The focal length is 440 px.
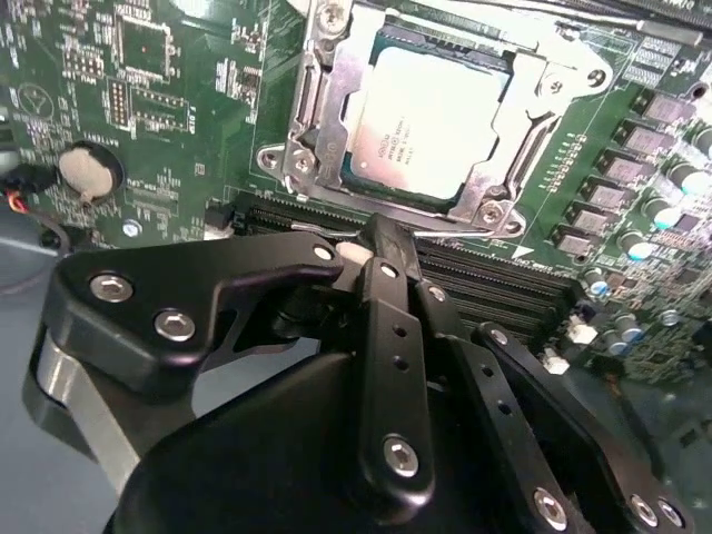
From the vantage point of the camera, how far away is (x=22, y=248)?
186 mm

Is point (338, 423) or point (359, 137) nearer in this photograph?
point (338, 423)

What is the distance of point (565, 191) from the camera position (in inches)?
6.27

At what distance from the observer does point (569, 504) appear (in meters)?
0.07

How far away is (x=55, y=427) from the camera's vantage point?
0.08 metres

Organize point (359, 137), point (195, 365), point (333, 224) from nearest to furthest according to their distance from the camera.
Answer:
point (195, 365) → point (359, 137) → point (333, 224)

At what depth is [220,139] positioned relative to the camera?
15.8 cm

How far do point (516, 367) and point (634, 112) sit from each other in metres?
0.10

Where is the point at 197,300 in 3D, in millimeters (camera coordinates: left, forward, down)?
(27, 77, 6)

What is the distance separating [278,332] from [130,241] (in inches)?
4.65

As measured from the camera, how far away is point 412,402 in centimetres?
7.4

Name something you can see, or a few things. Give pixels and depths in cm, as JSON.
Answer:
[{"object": "round battery", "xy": [83, 169], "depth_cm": 16.4}, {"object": "cpu", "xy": [439, 124], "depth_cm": 14.1}]

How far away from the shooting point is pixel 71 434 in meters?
0.07

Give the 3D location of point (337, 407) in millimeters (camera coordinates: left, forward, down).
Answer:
(3, 75, 24)

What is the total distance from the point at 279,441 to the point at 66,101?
0.15m

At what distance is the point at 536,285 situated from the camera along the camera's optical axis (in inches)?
7.15

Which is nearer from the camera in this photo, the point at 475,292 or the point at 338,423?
the point at 338,423

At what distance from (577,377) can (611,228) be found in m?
0.08
